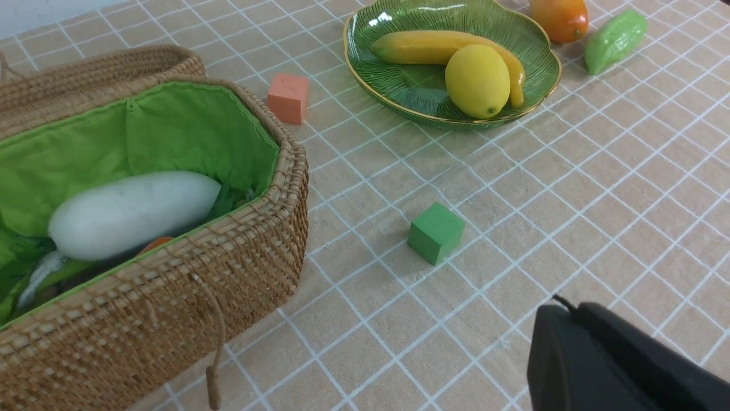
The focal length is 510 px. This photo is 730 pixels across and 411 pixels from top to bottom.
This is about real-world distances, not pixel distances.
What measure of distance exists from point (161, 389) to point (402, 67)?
442 mm

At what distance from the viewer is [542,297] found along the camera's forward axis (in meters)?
0.469

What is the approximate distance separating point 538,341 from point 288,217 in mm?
252

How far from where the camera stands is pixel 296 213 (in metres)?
0.365

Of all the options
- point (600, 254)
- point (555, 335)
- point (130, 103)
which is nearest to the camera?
point (555, 335)

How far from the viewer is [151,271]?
0.299 meters

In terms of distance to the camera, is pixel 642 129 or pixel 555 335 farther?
pixel 642 129

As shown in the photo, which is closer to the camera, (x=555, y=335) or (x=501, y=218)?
(x=555, y=335)

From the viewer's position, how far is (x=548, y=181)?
563 mm

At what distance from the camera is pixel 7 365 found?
10.26 inches

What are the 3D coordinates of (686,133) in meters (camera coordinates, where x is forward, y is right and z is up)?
(0.632, 0.387, 0.095)

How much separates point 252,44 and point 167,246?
441 millimetres

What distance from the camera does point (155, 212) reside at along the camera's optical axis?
0.391 metres

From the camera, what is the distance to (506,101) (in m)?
0.563

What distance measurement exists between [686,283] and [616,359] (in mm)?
482

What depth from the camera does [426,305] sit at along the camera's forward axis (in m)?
0.453

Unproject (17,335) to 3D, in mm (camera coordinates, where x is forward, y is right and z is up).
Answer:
(265, -181, -64)

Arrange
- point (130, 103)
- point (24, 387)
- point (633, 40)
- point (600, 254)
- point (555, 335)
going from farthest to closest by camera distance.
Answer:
1. point (633, 40)
2. point (600, 254)
3. point (130, 103)
4. point (24, 387)
5. point (555, 335)

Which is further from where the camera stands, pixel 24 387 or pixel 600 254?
pixel 600 254

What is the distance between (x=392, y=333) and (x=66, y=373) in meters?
0.236

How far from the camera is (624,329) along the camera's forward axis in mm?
99

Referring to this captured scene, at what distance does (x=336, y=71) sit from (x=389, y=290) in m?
0.320

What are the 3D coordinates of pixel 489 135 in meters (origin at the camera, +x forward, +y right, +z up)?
(0.601, 0.140, 0.089)
